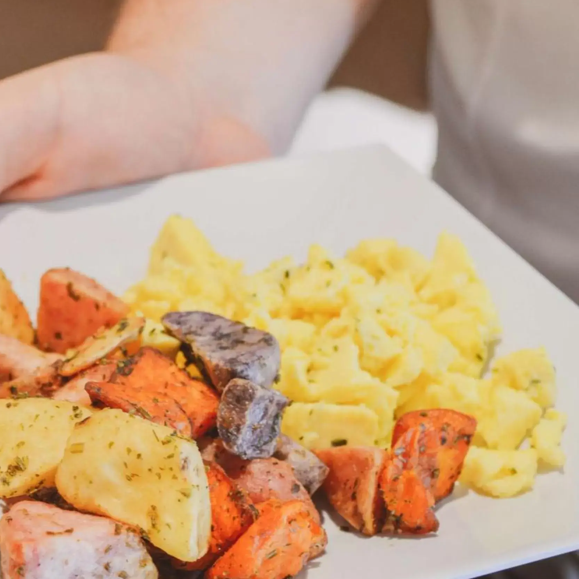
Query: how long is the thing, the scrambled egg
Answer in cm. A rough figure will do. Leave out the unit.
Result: 14
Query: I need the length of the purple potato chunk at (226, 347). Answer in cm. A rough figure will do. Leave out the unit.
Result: 4
